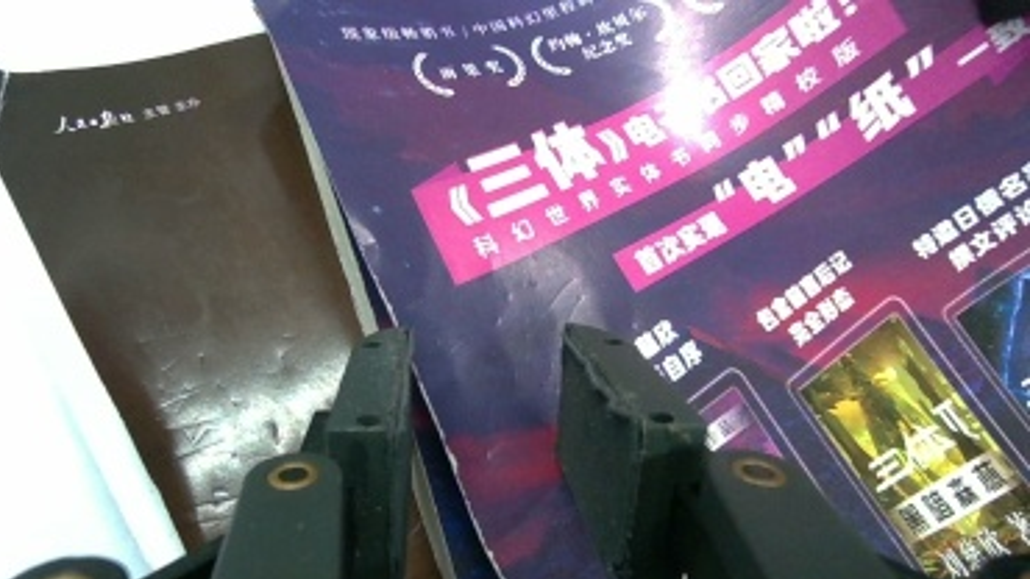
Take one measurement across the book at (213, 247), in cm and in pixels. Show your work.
Physical size: about 5.8 cm
Endpoints: (71, 316), (319, 197)
Size in the image = sqrt((319 - 71)^2 + (316 - 197)^2) = 275 px
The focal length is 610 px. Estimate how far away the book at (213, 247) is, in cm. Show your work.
Depth = focal length * physical size / size in the image = 610 * 5.8 / 275 = 12.9 cm
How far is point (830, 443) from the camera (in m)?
0.13
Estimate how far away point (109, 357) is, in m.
0.12
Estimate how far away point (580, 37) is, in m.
0.17
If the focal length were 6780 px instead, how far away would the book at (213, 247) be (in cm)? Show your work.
Depth = focal length * physical size / size in the image = 6780 * 5.8 / 275 = 143.0 cm
